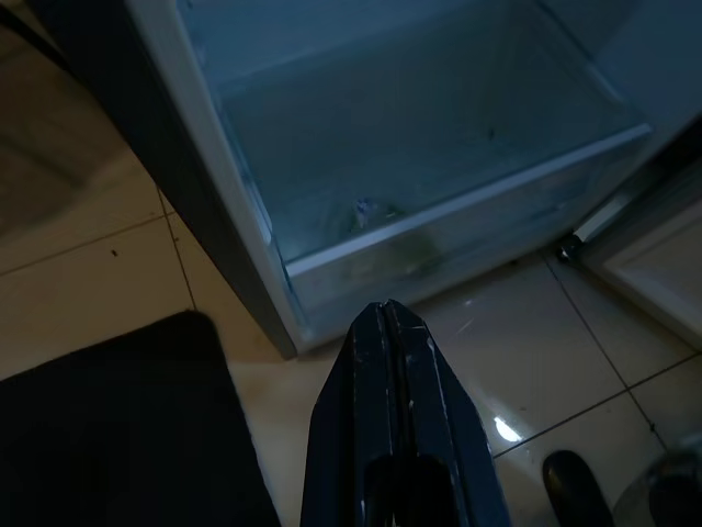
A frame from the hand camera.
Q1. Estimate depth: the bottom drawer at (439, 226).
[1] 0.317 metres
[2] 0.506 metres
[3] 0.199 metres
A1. [2]

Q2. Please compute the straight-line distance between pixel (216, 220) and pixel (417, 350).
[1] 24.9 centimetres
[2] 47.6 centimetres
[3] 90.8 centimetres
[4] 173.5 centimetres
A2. [1]

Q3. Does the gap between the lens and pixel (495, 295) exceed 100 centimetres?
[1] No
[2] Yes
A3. [1]

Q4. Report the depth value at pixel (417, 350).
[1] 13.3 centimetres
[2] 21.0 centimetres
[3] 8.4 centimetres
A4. [3]

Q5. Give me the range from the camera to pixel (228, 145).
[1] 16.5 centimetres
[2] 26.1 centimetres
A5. [2]

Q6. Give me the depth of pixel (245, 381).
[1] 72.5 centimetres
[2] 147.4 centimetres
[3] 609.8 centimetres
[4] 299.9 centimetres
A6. [1]

